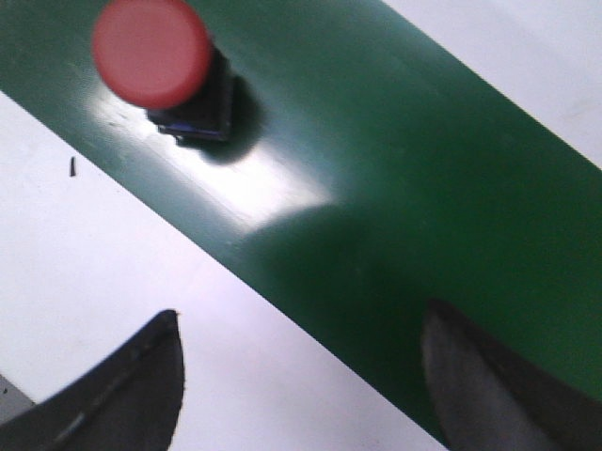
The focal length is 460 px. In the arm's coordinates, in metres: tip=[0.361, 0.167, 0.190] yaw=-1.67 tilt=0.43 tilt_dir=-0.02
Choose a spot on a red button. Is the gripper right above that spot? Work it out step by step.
Red button: pixel (151, 44)
Spot straight below the gripper: (312, 296)
Gap right in the image ≈ -0.048 m
Gap up in the image ≈ 0.093 m
Image right, in the arm's axes = (cos(yaw), sin(yaw)) = (cos(-1.67), sin(-1.67)) = (-0.099, -0.995)
Image up, in the arm's axes = (-sin(yaw), cos(yaw)) = (0.995, -0.099)
Move = gap right × image right + gap up × image up = -0.048 × (-0.099, -0.995) + 0.093 × (0.995, -0.099) = (0.097, 0.039) m
Goal = tip + move = (0.361, 0.167) + (0.097, 0.039) = (0.458, 0.206) m
Length of the move = √(0.097² + 0.039²) = 0.105 m
Lined up (within 0.02 m)? 0.105 ≥ 0.02, so no
